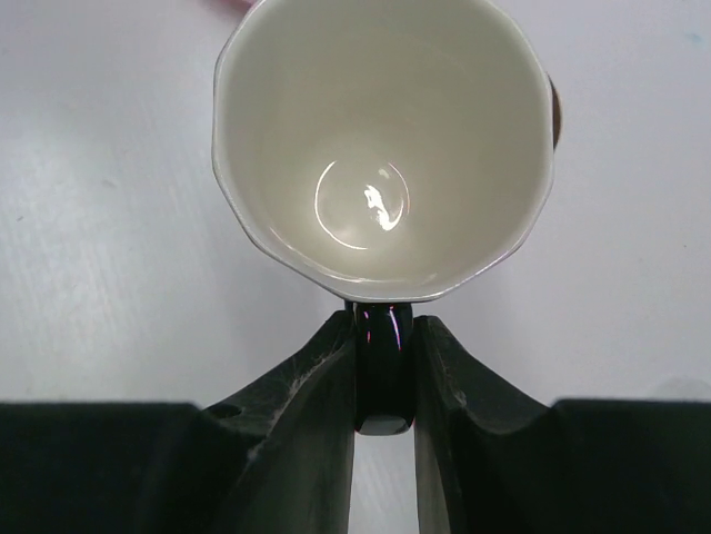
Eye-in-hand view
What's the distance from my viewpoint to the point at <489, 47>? roughly 11.5 centimetres
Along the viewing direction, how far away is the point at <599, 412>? roughly 3.2 centimetres
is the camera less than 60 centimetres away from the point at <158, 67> yes
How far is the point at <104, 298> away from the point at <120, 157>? roughly 7.6 centimetres
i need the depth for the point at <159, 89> roughly 26.9 centimetres
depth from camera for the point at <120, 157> roughly 26.5 centimetres
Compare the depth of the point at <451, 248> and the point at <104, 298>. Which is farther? the point at <104, 298>
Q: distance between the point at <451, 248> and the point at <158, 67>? roughly 22.4 centimetres
